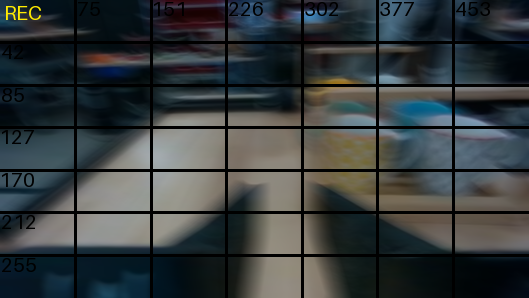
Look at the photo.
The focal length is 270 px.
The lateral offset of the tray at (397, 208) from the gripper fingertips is 0.152 m to the right.
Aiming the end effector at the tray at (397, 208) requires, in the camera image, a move down.
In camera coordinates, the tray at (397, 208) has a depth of 0.333 m.
